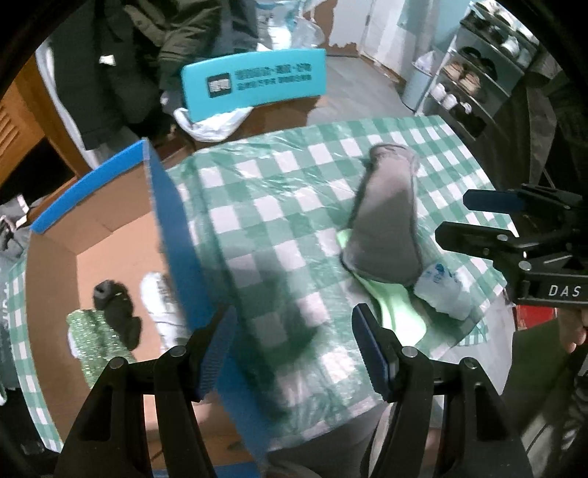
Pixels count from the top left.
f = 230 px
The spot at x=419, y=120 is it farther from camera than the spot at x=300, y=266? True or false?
True
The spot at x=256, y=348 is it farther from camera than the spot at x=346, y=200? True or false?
False
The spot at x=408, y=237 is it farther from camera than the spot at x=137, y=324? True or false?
True
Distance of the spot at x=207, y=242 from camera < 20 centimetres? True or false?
False
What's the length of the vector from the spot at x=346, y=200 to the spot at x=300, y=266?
~12.4 centimetres
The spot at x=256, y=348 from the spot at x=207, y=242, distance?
~13.2 centimetres
